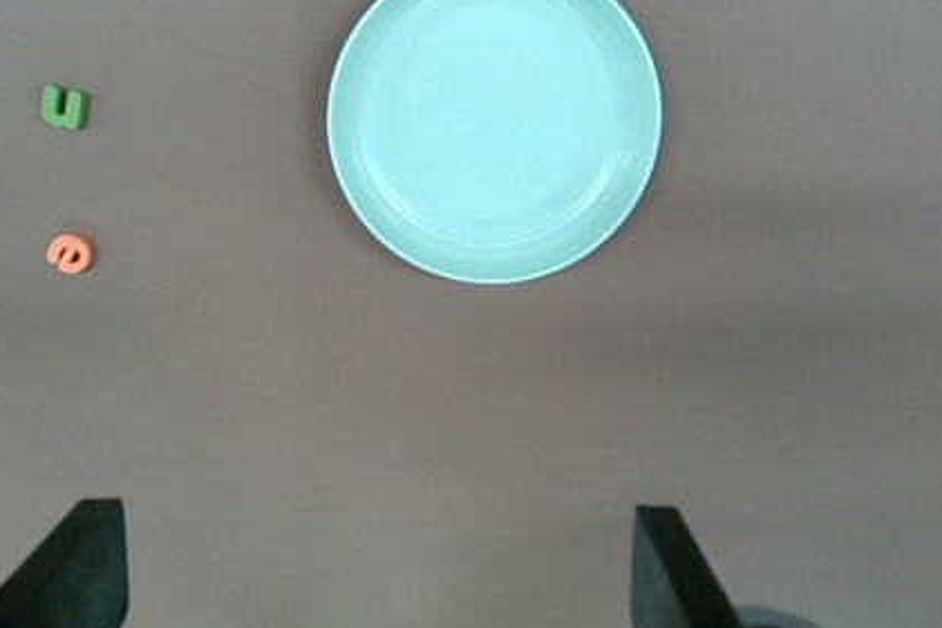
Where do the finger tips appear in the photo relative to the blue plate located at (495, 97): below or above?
below
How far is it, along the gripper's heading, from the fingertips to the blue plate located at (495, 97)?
380 mm
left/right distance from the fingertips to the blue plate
46 mm to the right
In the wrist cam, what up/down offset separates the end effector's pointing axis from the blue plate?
86 mm up
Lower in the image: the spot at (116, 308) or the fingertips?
the fingertips
